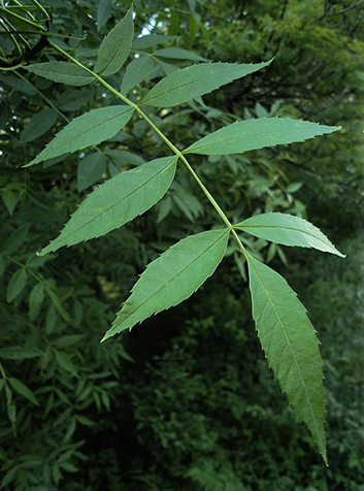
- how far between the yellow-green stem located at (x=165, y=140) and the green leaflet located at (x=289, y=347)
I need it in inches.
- 4.1 in
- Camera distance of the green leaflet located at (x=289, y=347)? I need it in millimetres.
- 230 mm
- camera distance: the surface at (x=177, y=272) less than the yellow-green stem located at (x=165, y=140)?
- yes
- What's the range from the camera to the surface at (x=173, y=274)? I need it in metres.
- 0.242 m
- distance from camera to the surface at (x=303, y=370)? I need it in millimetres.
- 225 mm
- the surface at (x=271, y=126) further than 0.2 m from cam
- yes
